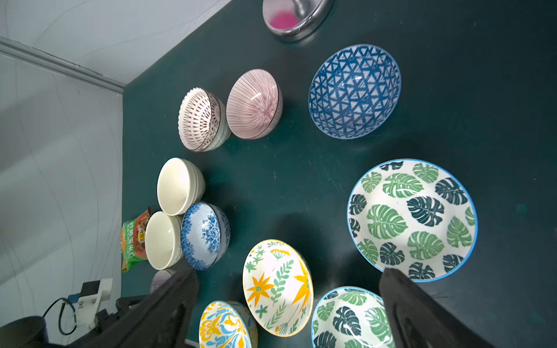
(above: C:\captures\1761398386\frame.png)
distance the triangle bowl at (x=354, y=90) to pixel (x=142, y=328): 318 mm
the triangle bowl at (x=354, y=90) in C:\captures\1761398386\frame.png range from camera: 291 mm
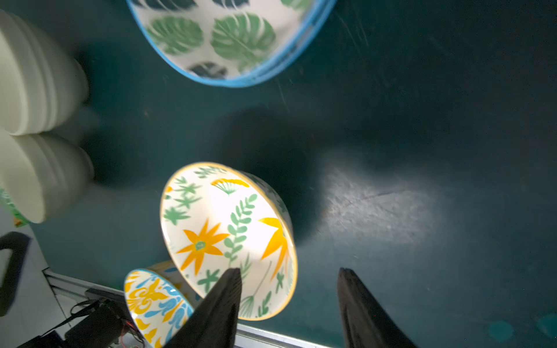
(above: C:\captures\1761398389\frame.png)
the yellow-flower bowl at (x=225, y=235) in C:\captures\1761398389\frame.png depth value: 189 mm
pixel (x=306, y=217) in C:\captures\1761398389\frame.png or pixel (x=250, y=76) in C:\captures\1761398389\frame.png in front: pixel (x=250, y=76) in C:\captures\1761398389\frame.png
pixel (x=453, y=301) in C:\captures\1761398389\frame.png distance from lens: 152 mm
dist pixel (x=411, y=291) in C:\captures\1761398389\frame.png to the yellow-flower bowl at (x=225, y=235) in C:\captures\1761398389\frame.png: 168 mm
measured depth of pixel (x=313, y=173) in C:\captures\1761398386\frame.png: 333 mm
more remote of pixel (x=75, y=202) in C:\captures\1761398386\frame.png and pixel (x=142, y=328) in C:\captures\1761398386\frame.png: pixel (x=75, y=202) in C:\captures\1761398386\frame.png
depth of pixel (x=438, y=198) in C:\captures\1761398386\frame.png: 225 mm
